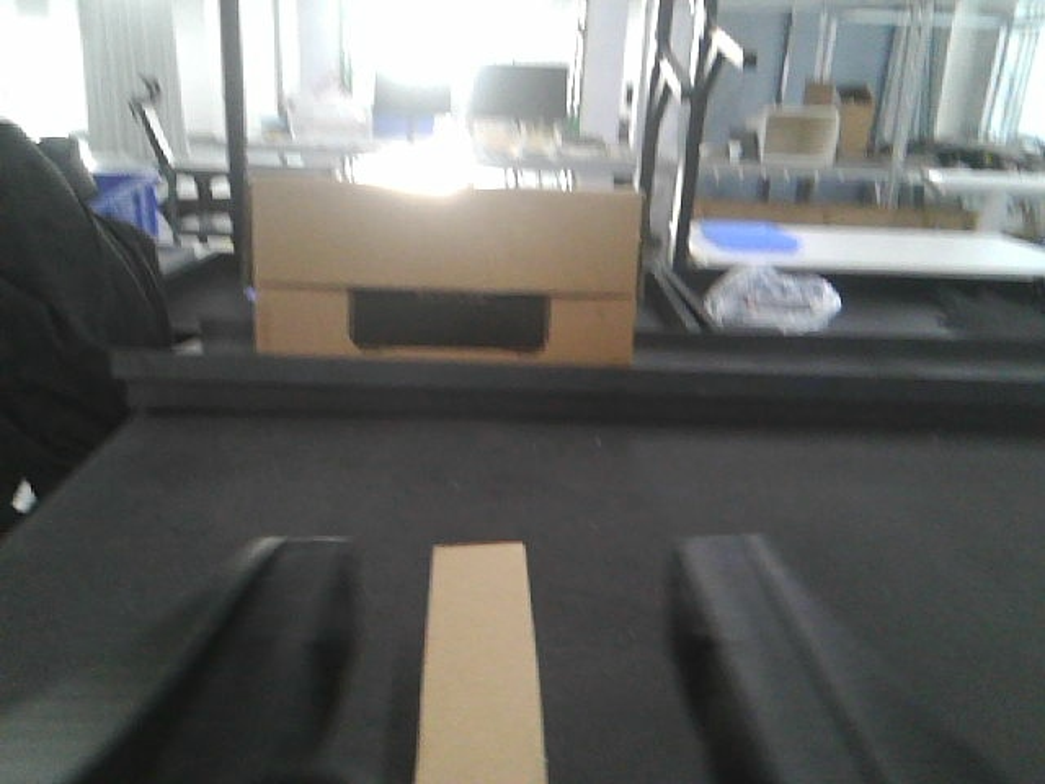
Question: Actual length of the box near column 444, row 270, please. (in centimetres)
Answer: 45.6 cm

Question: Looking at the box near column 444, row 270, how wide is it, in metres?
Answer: 0.197 m

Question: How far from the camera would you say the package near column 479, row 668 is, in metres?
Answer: 0.391 m

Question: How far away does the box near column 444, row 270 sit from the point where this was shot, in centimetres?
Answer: 96.0 cm

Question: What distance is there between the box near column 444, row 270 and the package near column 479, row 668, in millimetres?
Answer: 626 mm

